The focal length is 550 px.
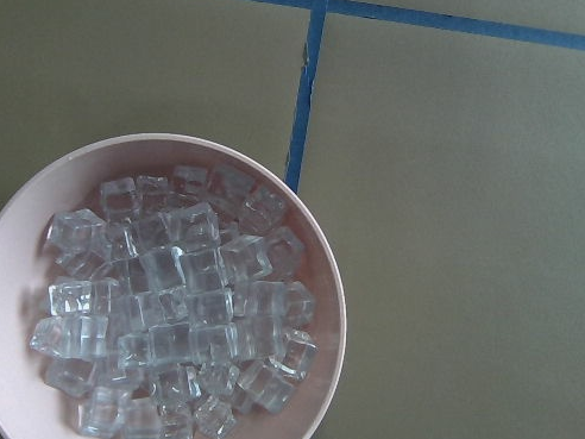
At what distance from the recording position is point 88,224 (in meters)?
0.336

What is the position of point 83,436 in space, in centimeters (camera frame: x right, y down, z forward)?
(-12.5, 13.0, 33.3)

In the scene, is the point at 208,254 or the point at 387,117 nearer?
the point at 208,254

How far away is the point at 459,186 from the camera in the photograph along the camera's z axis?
1.258ft

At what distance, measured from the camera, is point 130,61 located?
38.9 centimetres

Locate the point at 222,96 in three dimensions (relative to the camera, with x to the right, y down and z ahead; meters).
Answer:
(-0.049, -0.086, 0.387)

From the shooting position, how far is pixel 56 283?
34.1 cm

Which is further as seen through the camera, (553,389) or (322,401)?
(553,389)

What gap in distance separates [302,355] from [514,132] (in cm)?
21.2

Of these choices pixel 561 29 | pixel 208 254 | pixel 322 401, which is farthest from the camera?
pixel 561 29

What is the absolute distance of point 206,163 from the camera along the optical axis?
1.061ft

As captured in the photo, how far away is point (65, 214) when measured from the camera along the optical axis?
33.4cm

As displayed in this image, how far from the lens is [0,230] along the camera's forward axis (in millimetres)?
297

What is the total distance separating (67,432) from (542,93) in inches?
14.92

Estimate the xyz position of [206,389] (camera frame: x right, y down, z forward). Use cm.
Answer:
(-5.4, 10.6, 34.4)

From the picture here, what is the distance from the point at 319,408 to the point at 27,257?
0.193 metres

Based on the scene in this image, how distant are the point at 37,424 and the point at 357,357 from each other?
0.673 feet

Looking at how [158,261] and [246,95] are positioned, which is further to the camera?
[246,95]

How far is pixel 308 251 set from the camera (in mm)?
332

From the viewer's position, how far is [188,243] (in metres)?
0.331

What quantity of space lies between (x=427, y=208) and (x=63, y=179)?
0.235 metres

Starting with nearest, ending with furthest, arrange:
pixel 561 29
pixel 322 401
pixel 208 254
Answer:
pixel 322 401
pixel 208 254
pixel 561 29

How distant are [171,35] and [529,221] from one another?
11.16 inches
